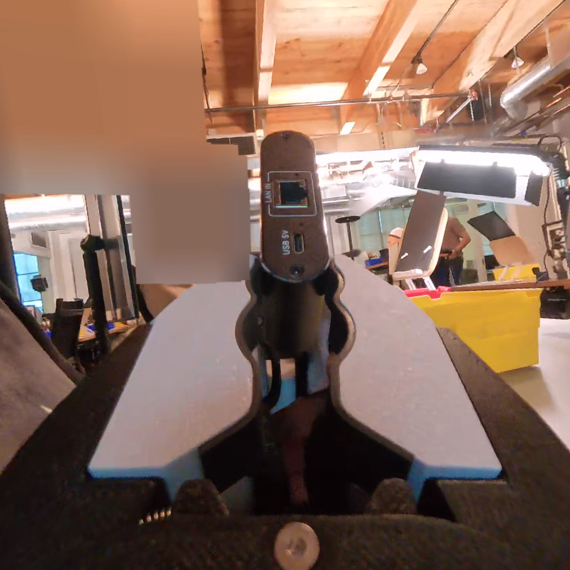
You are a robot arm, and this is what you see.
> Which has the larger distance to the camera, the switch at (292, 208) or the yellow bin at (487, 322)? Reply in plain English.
Comparing the yellow bin at (487, 322) and the switch at (292, 208), the more distant object is the yellow bin.
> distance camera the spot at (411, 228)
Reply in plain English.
The camera is separated from the spot at (411, 228) by 57.0 inches.
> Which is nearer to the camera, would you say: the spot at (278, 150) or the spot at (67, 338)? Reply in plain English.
Of the spot at (278, 150) and the spot at (67, 338), the shallower in depth is the spot at (278, 150).
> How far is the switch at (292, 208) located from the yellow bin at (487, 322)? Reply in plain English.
The straight-line distance between the switch at (292, 208) and the yellow bin at (487, 322) is 17.4 inches.
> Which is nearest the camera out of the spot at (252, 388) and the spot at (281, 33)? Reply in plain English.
Of the spot at (252, 388) and the spot at (281, 33), the camera is closer to the spot at (252, 388).
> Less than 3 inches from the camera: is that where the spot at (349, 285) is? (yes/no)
No
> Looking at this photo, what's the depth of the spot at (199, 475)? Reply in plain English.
Relative to the camera, the spot at (199, 475) sits at a depth of 2.6 inches.
